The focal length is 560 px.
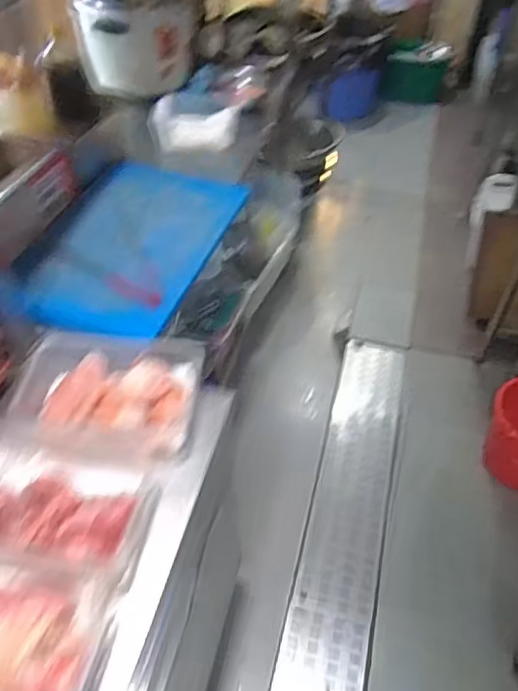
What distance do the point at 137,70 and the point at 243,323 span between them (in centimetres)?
79.1

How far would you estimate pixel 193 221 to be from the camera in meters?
1.177

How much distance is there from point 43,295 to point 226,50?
3.674ft

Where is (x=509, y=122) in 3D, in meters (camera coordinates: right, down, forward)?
(1.033, -0.918, 2.273)

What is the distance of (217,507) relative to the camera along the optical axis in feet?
4.465

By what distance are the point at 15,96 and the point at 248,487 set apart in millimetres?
1184

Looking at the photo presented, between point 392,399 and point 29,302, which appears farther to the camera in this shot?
point 392,399

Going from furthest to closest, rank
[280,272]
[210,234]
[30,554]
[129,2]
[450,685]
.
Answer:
1. [280,272]
2. [129,2]
3. [450,685]
4. [210,234]
5. [30,554]

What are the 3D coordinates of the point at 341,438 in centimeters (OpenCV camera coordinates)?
(26.3, 29.4, 179.5)

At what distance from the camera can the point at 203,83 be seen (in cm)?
158.8

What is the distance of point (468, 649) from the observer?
1317 millimetres

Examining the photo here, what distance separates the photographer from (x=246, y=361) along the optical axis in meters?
1.914

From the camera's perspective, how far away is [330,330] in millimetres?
2170

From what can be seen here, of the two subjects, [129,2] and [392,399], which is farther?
[392,399]

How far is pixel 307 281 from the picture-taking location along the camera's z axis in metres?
2.377

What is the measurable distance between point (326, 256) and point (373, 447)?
0.973 metres

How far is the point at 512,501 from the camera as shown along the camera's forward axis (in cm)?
165.2

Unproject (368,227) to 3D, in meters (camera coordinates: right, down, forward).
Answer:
(0.473, -0.506, 2.397)

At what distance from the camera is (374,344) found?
204.8 cm

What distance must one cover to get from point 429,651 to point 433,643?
0.064 ft

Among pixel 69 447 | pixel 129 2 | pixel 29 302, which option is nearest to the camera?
pixel 69 447

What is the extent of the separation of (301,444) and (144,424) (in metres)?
1.037

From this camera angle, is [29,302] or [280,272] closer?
[29,302]
